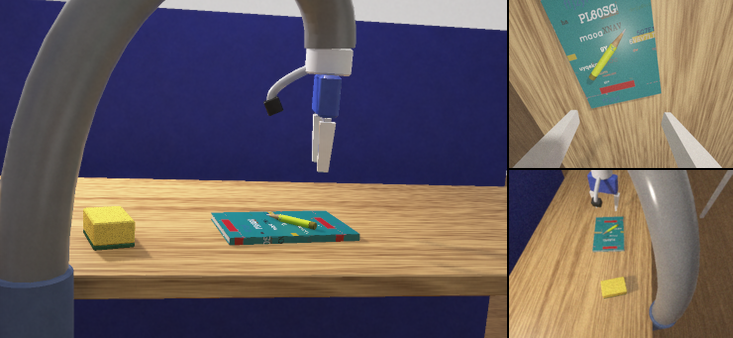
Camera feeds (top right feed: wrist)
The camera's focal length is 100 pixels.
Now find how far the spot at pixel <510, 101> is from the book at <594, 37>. 149.5 centimetres.
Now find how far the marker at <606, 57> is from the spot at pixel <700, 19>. 14.9 centimetres.
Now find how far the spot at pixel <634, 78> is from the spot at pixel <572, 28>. 12.1 centimetres.
